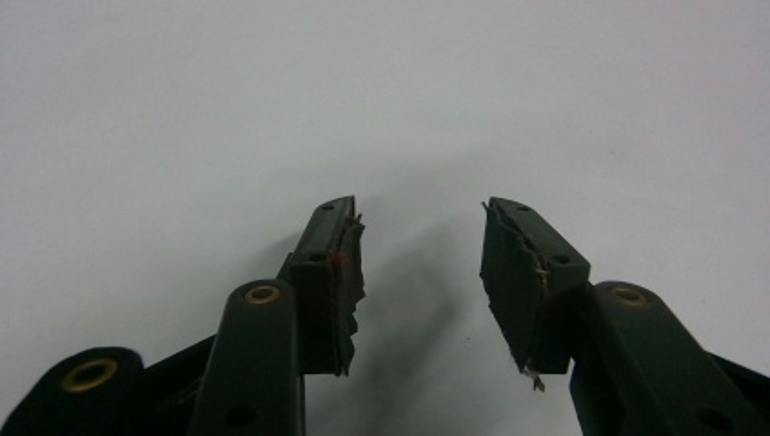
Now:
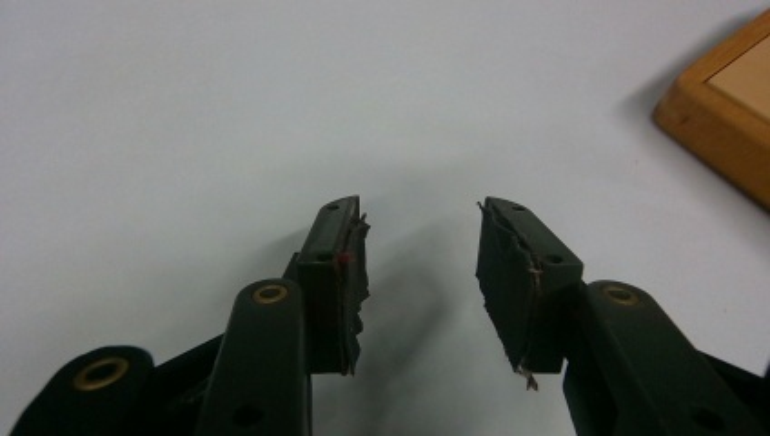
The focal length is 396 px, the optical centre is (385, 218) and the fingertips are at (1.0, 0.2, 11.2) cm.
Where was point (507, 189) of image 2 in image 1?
[511, 185]
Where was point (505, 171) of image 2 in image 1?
[509, 167]
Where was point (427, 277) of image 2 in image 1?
[433, 275]
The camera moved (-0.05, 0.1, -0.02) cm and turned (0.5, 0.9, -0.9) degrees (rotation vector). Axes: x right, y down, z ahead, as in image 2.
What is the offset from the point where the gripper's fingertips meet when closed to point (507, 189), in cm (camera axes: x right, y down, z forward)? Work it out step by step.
In image 1: (511, 185)
Lens distortion: small
With the camera's turn undone = (511, 185) rotated by (-0.5, -0.9, 0.9) degrees = (505, 191)
Disparity in x = 505 - 507 = -2 px, too small to triangulate
Depth by eye: about 13.9 cm
Right of the camera = (x - centre x) * depth / focal length = (507 - 385) * 13.9 / 396 = 4.3 cm
Down from the camera = (y - centre y) * depth / focal length = (189 - 218) * 13.9 / 396 = -1.0 cm
From the fingertips = (right, down, depth) - fingertips = (4.3, -1.0, 13.9) - (1.0, 0.2, 11.2) = (3.3, -1.2, 2.7) cm
Would closing now pinch that exact spot? no
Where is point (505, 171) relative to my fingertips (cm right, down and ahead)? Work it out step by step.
In image 1: (509, 167)
Lens distortion: small
With the camera's turn undone = (509, 167) rotated by (-0.5, -0.9, 0.9) degrees = (503, 173)
Disparity in x = 503 - 505 = -2 px, too small to triangulate
Depth by eye: about 14.3 cm
Right of the camera = (x - centre x) * depth / focal length = (505 - 385) * 14.3 / 396 = 4.3 cm
Down from the camera = (y - centre y) * depth / focal length = (171 - 218) * 14.3 / 396 = -1.7 cm
From the fingertips = (right, down, depth) - fingertips = (4.3, -1.7, 14.3) - (1.0, 0.2, 11.2) = (3.3, -1.9, 3.1) cm
Would closing now pinch that exact spot? no
